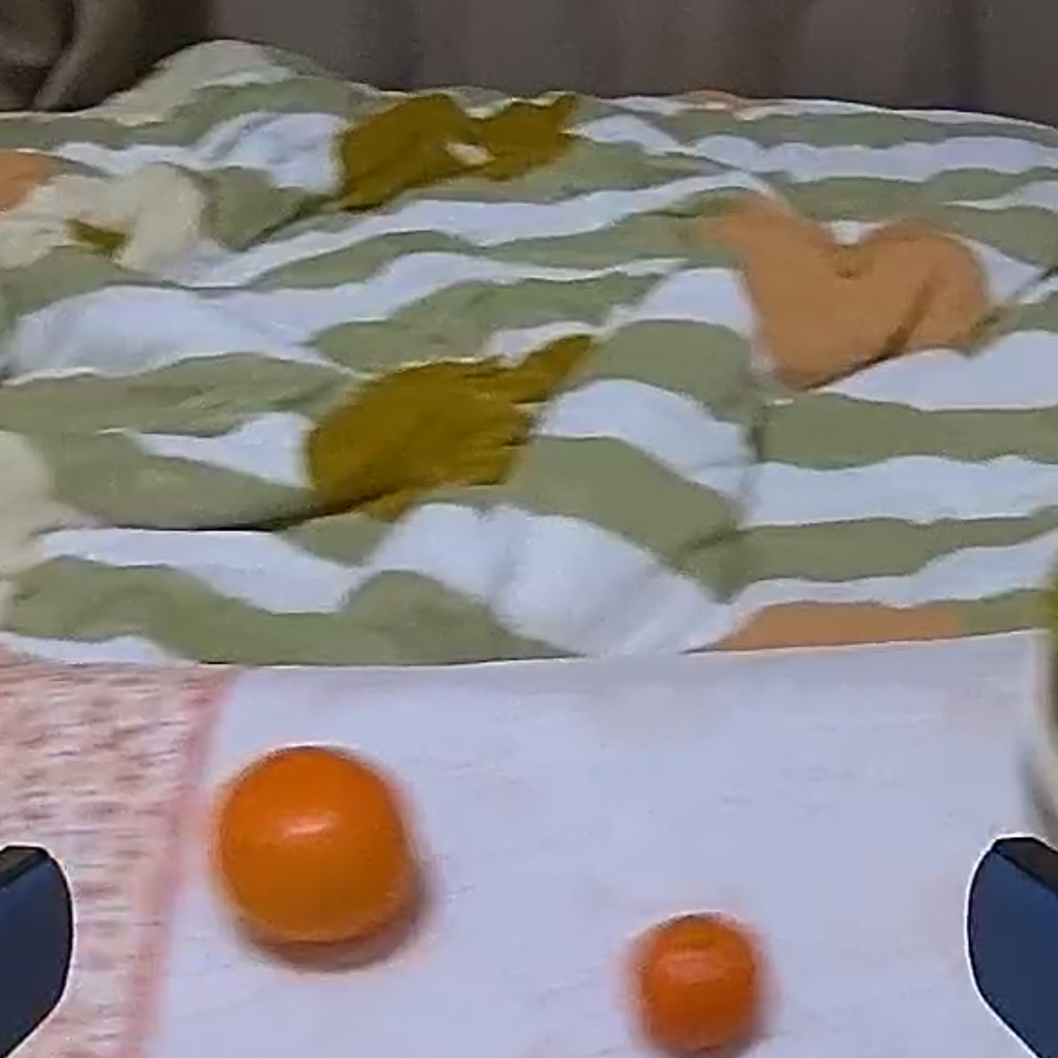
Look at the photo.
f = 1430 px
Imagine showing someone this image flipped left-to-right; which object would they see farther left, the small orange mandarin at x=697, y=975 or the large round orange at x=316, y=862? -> the small orange mandarin
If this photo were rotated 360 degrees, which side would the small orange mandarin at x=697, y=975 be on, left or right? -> right
